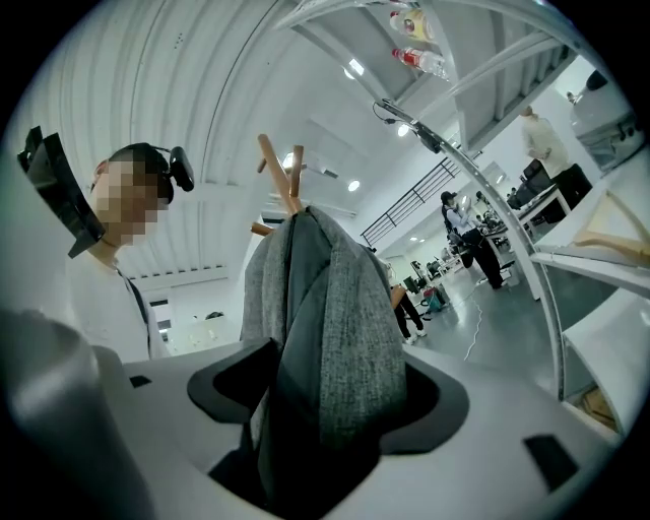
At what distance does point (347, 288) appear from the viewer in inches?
3.33

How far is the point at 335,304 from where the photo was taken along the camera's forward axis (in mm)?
82

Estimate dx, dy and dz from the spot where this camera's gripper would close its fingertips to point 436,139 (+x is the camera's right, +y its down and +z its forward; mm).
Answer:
(440, -527, 322)

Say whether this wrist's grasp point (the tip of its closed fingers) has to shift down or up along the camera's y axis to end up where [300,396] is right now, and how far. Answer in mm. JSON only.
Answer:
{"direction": "down", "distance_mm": 24}

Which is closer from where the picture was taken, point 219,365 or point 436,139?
point 219,365

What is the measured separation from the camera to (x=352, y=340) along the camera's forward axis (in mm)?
73

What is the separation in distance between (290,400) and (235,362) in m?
0.042

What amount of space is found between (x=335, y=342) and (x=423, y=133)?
0.784m

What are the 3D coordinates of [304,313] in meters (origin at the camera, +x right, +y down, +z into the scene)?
(-0.012, 0.031, 0.087)

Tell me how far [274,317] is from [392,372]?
0.077 m

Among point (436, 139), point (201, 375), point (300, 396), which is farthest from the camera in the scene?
point (436, 139)

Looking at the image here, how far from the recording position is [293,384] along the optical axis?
0.073 meters

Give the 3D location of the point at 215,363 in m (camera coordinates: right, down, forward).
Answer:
(-0.053, 0.050, 0.056)

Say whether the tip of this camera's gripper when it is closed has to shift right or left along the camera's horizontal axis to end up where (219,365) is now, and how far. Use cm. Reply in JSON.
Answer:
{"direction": "left", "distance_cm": 4.3}

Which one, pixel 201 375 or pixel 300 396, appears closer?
pixel 201 375

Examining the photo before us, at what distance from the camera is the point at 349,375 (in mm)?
66

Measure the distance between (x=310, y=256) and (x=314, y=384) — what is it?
76 millimetres

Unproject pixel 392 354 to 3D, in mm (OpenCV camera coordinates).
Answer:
(35, 50, 69)

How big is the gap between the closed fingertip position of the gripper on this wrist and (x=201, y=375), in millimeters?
77

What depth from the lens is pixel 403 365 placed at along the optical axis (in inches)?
2.61

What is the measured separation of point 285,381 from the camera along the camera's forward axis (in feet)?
0.245

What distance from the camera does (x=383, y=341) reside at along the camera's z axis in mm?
72

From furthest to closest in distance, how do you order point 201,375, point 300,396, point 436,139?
point 436,139, point 300,396, point 201,375

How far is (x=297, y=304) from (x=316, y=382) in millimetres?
47

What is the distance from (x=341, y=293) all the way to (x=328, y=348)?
0.031m

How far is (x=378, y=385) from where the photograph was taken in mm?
62
